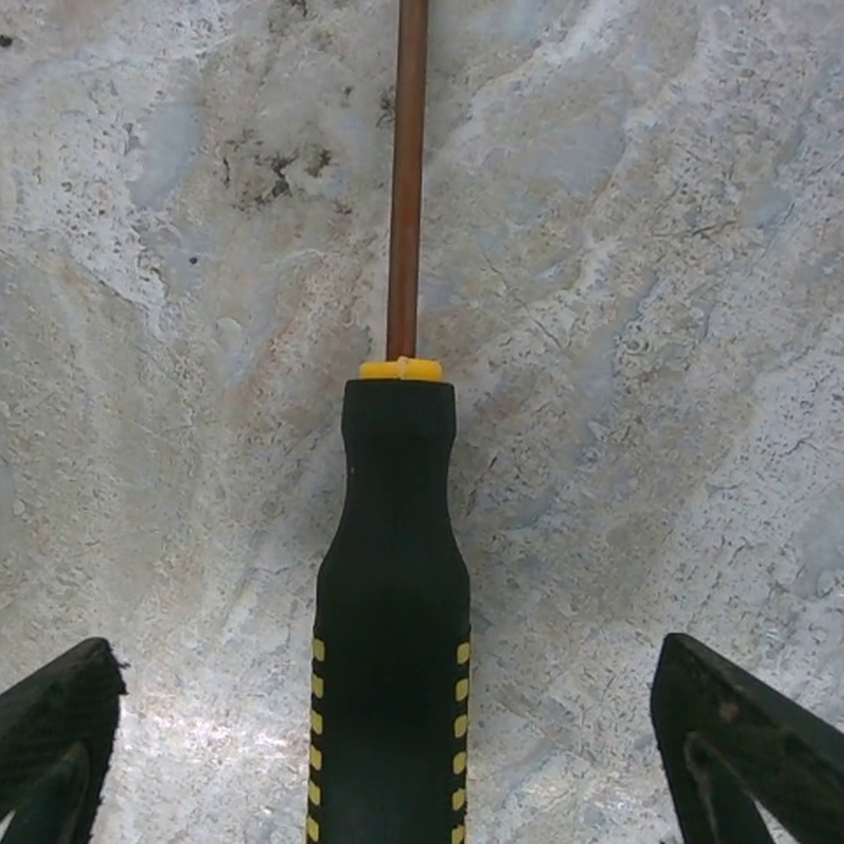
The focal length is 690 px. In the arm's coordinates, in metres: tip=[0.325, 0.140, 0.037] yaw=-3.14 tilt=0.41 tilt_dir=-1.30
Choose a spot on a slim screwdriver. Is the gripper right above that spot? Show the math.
Slim screwdriver: pixel (391, 581)
Going straight down, the gripper lands at: (390, 661)
Error right in the image ~ 0.000 m
Error up in the image ~ 0.011 m
Image right, in the arm's axes = (cos(yaw), sin(yaw)) = (cos(-3.14), sin(-3.14)) = (-1.000, -0.002)
Image up, in the arm's axes = (-sin(yaw), cos(yaw)) = (0.002, -1.000)
Move = error right * image right + error up * image up = 0.000 * (-1.000, -0.002) + 0.011 * (0.002, -1.000) = (0.000, -0.011) m
New position = tip + move = (0.325, 0.140) + (0.000, -0.011) = (0.325, 0.129) m
Length of the move = sqrt(0.000**2 + (-0.011)**2) = 0.011 m
Lined up (within 0.02 m)? 0.011 < 0.02, so yes
